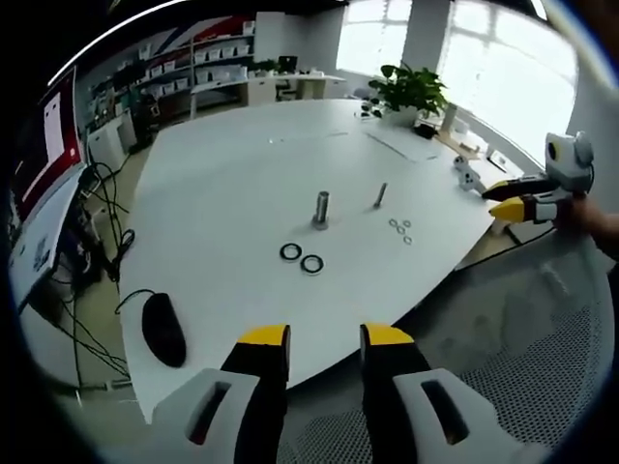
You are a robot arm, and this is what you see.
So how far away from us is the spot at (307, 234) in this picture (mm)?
About 349 millimeters.
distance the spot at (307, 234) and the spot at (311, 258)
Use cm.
About 5.0 centimeters, straight-line.
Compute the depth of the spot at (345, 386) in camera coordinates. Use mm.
Looks like 206 millimeters.
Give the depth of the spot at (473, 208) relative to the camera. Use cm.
It's 47.7 centimeters away.
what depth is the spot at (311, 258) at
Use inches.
12.5 inches.
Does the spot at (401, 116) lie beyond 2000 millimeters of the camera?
No.
